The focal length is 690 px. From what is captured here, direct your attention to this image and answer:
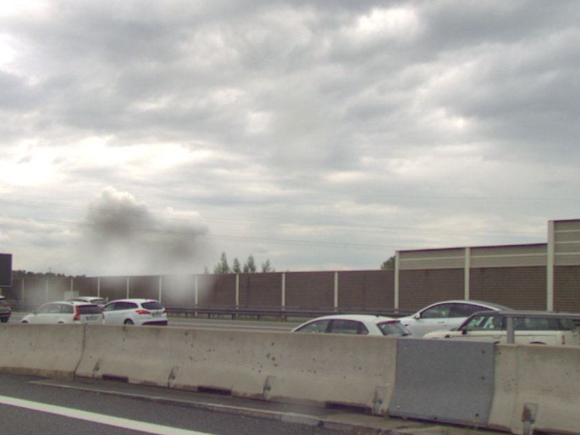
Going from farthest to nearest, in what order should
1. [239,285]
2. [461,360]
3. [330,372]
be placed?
[239,285], [330,372], [461,360]

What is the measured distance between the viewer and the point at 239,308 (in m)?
45.0

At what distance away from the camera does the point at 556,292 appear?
3233cm

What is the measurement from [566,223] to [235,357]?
27323mm

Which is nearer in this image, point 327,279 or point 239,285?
point 327,279

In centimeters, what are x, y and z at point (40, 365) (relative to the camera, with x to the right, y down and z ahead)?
(-410, 236, 1092)

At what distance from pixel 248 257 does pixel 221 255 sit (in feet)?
14.1

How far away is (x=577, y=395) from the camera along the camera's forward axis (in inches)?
247

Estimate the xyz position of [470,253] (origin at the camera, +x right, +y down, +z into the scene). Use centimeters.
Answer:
(891, 182, 3532)

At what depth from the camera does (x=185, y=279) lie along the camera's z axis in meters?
48.5

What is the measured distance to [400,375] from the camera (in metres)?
7.25

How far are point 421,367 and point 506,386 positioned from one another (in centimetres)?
86

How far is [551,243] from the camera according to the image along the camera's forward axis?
32.8 m

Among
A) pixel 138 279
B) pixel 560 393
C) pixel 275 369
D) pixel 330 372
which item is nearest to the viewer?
pixel 560 393

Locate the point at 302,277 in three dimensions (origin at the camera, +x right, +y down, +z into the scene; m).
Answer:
(0.71, 3.53, 41.85)

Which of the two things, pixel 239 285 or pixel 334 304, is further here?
pixel 239 285

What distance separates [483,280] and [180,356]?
2758cm

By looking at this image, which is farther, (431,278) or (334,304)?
(334,304)

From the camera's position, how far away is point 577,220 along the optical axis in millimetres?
32297

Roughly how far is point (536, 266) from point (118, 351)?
26909mm

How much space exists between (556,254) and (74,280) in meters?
39.7

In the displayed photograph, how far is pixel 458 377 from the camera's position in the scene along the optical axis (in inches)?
272

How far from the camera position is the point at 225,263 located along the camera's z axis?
71.9 metres
